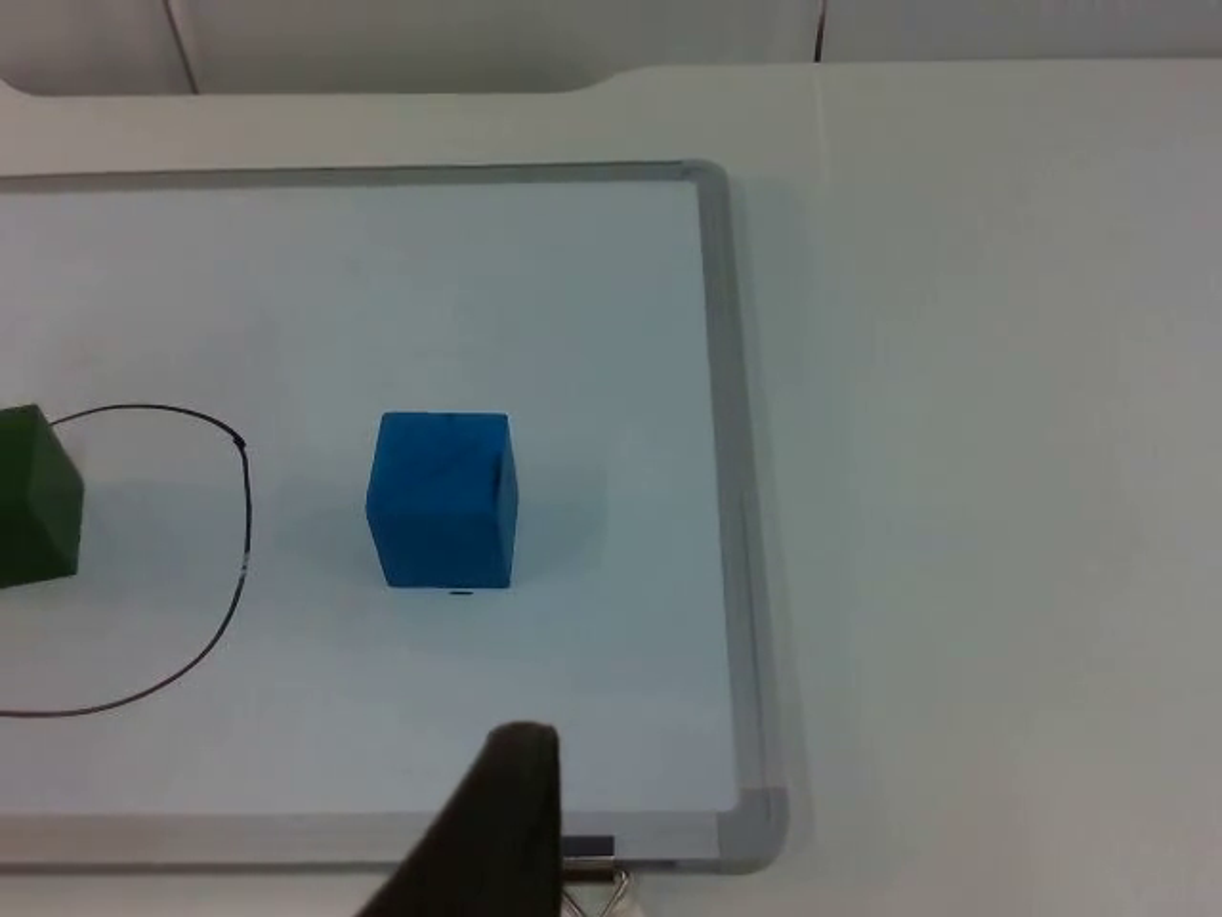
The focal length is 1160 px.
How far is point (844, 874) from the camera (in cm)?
37.7
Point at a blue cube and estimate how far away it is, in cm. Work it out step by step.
Position in the image: (445, 495)
Edges: (442, 413), (442, 587)
Span in the image = 587 - 413 = 174 px
True span ≈ 6.6 cm
Depth = focal length * true span / span in the image = 1160 * 6.6 / 174 = 44.0 cm
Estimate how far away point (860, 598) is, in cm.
44.5
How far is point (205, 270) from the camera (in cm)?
58.3
